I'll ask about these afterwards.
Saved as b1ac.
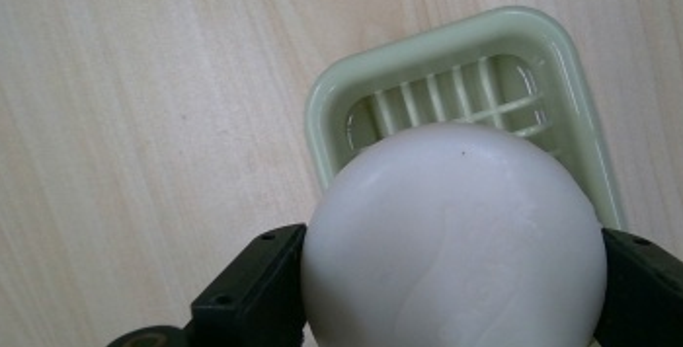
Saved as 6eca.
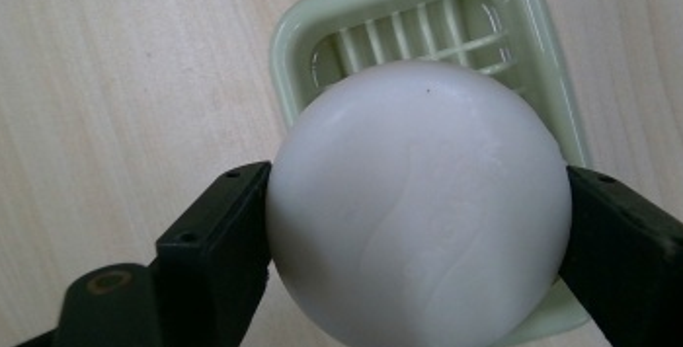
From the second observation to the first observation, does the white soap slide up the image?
no
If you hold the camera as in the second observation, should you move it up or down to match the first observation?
up
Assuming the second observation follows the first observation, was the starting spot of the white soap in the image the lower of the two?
yes
